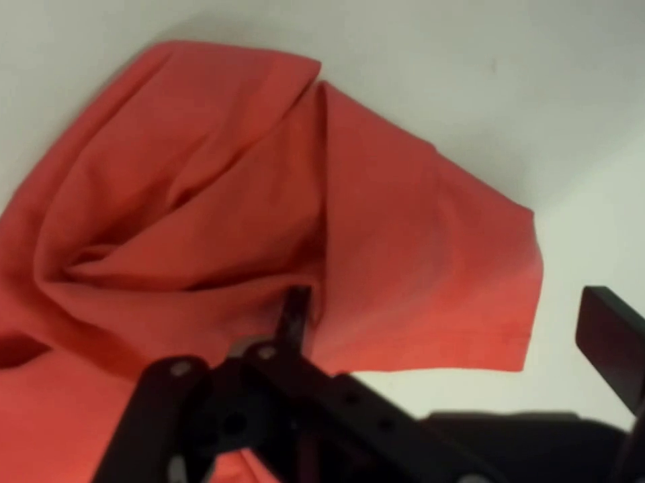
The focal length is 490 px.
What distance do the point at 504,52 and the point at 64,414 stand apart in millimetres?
202

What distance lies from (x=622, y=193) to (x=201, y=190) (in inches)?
6.86

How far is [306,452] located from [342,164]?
88 mm

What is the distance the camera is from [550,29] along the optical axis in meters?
0.18

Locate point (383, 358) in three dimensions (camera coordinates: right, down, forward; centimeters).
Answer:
(2.6, 4.9, 20.5)

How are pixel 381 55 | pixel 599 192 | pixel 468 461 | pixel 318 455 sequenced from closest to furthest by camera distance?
pixel 468 461 → pixel 318 455 → pixel 381 55 → pixel 599 192

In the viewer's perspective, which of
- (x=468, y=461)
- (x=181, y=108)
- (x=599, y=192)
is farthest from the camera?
(x=599, y=192)

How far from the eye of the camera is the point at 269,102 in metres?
0.16

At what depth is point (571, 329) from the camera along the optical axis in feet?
0.74

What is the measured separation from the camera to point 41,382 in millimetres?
167

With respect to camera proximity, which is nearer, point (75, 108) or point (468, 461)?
point (468, 461)

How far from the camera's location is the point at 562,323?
22.3 cm

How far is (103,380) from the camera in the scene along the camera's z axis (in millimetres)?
162

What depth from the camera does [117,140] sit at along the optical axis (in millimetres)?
147

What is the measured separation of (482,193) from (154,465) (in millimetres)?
141

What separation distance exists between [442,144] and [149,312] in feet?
0.40

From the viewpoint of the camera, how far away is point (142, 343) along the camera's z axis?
15.0 centimetres

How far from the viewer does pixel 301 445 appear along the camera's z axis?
98mm

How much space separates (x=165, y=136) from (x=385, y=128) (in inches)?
2.71

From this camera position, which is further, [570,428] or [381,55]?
[381,55]

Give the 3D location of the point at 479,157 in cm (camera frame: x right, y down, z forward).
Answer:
(6.2, -3.3, 19.2)

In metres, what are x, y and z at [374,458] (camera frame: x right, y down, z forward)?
(0.008, 0.035, 0.078)

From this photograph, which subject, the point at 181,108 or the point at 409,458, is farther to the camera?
the point at 181,108
